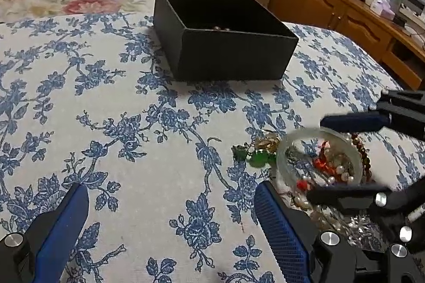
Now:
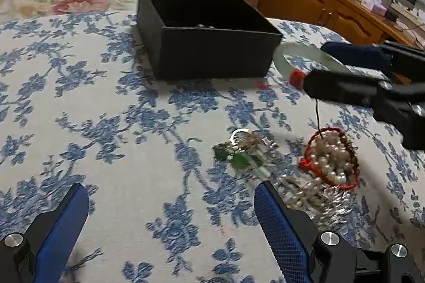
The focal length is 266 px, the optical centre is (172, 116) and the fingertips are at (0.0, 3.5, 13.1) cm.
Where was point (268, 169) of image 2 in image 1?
[285, 169]
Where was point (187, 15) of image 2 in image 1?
[204, 17]
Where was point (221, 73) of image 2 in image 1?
[238, 75]
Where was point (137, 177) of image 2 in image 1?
[159, 175]
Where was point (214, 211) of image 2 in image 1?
[234, 209]
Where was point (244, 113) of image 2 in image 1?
[261, 114]
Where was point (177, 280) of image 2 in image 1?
[199, 275]
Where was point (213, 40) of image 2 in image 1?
[232, 42]
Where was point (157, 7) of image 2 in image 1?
[176, 9]
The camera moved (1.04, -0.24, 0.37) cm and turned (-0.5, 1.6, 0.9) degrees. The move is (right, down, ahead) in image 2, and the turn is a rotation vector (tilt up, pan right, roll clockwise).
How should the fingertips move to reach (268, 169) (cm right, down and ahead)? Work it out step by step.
Same point in image 1: (285, 169)
Lens distortion: too large to triangulate
Depth ≈ 19.3 cm
Right of the camera ≈ 7.4 cm
Down from the camera ≈ 4.1 cm
Offset = (right, down, depth) − fingertips = (7.4, 4.1, 19.3) − (0.0, 3.5, 13.1) = (7.4, 0.6, 6.2) cm
Is that point where the fingertips would close? no
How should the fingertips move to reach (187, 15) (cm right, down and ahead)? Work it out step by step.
Same point in image 1: (204, 17)
Lens distortion: small
With the camera's turn undone = (204, 17) rotated by (0.5, -1.6, -0.9) degrees = (195, 14)
Disparity in x = 195 − 187 = 8 px, too small to triangulate
Depth ≈ 33.1 cm
Right of the camera ≈ 2.0 cm
Down from the camera ≈ -13.4 cm
Offset = (right, down, depth) − fingertips = (2.0, -13.4, 33.1) − (0.0, 3.5, 13.1) = (2.0, -16.9, 20.0) cm
Is that point where the fingertips would close? no
